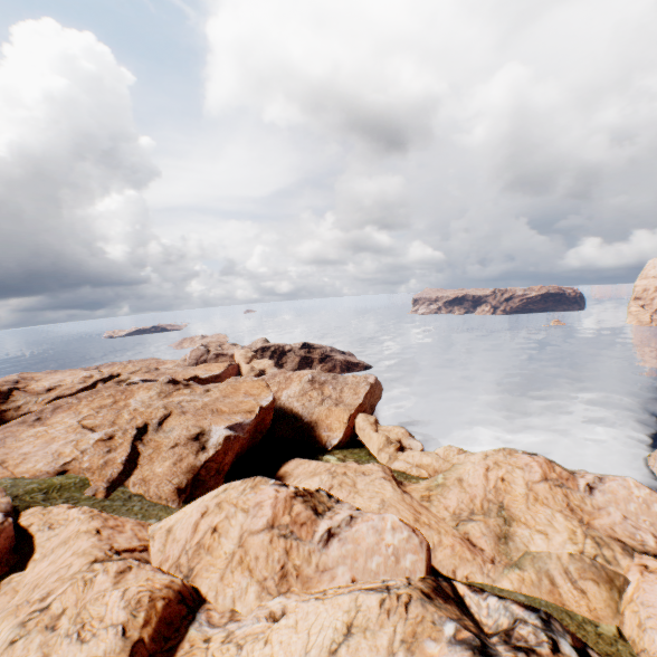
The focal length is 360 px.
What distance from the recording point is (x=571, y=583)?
22727mm

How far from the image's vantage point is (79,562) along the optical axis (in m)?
20.2

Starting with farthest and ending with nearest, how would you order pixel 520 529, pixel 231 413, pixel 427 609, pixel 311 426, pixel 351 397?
pixel 351 397 > pixel 311 426 > pixel 231 413 > pixel 520 529 > pixel 427 609

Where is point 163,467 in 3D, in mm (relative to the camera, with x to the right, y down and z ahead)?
(-16971, 14501, 36638)

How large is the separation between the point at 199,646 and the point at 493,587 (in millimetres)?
18996

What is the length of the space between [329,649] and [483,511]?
23.8 metres

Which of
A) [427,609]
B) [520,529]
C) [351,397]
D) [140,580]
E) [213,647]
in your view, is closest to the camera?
[427,609]

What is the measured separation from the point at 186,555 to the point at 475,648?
1759 cm

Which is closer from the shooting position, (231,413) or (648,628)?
(648,628)

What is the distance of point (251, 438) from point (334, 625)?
3992 centimetres

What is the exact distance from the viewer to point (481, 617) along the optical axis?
581 inches

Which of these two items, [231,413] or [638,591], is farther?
[231,413]

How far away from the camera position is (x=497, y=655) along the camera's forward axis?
1116cm

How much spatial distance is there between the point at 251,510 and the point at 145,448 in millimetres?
23490

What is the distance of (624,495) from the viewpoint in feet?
104

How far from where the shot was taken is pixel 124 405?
57.5m

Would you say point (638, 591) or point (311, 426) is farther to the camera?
point (311, 426)

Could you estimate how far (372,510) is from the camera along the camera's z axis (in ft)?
99.6

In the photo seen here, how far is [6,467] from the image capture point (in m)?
36.9

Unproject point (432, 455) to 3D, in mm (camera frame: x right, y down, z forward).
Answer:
(14175, 17489, 48654)

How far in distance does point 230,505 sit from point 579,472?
33239mm

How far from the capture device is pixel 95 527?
2371cm

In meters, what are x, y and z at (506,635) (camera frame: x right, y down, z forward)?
(6.36, 11.03, 12.80)
